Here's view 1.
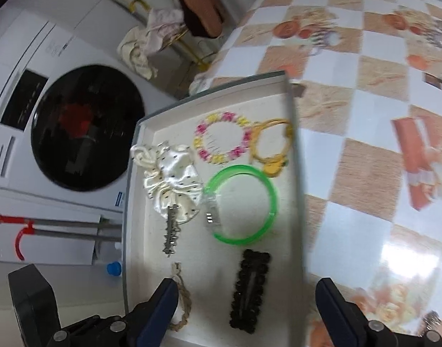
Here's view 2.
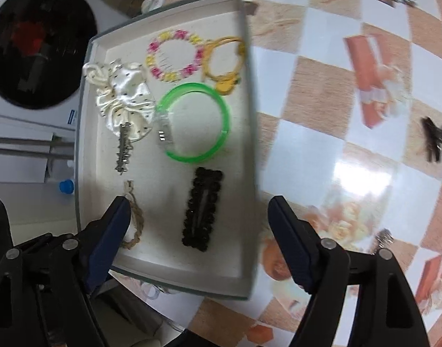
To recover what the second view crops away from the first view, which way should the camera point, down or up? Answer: Up
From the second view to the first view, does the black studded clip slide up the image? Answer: No
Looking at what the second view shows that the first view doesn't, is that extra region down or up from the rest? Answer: Down
